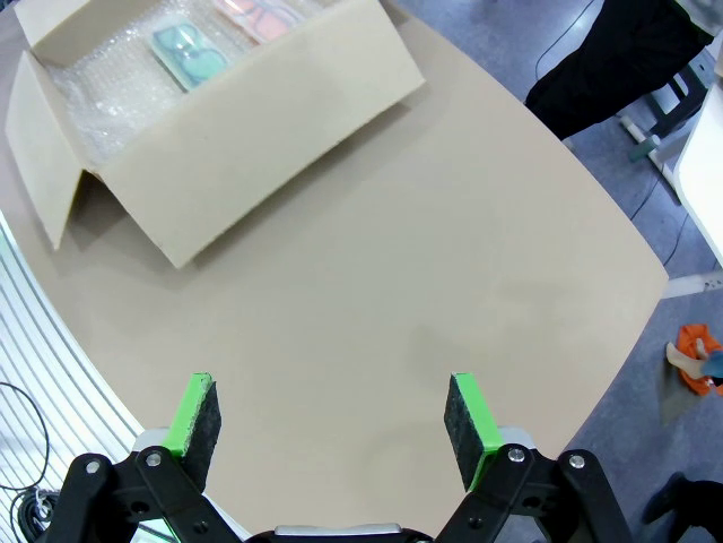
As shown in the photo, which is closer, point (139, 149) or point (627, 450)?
point (139, 149)

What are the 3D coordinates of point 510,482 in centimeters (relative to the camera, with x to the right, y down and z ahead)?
(3.5, 4.8, 8.5)

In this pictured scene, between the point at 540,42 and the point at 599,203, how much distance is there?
1597mm

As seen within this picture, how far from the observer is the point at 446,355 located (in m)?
0.421

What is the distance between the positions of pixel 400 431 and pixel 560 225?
0.307 metres

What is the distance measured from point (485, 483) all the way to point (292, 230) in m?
0.368

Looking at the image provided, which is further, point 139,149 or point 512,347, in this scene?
point 512,347

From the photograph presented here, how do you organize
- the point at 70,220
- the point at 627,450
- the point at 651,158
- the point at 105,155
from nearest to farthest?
1. the point at 105,155
2. the point at 70,220
3. the point at 627,450
4. the point at 651,158

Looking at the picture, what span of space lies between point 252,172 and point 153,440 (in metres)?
0.300

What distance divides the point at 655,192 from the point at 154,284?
76.57 inches

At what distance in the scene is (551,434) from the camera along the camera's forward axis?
41.8cm

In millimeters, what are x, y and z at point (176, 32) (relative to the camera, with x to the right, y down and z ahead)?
(-235, -314, 414)

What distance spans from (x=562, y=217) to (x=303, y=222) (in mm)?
310

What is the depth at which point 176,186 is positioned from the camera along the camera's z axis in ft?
1.080

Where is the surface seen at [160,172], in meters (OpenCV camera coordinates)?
(-0.175, -0.093, 0.318)

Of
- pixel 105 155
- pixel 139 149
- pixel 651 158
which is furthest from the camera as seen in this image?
pixel 651 158

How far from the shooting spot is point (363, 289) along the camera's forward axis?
423 mm

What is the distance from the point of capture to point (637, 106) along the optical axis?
5.133ft

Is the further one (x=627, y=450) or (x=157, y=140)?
(x=627, y=450)

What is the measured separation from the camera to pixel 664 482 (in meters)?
1.306

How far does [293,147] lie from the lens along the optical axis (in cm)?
37.0

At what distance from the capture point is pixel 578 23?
164.5cm

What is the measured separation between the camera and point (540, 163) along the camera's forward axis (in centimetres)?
46.7
